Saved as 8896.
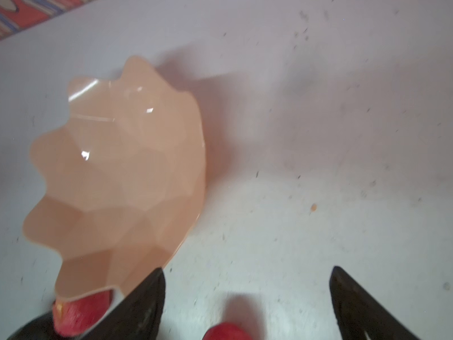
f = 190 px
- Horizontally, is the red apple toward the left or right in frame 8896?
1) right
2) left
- 2) left
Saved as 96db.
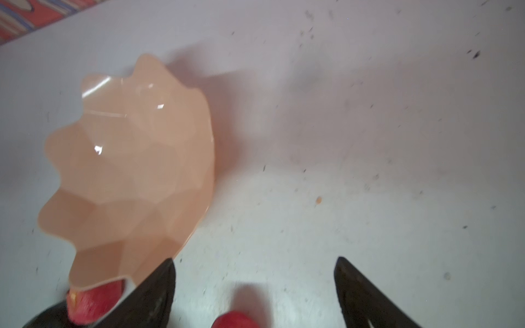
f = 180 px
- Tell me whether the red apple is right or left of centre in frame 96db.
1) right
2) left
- 2) left
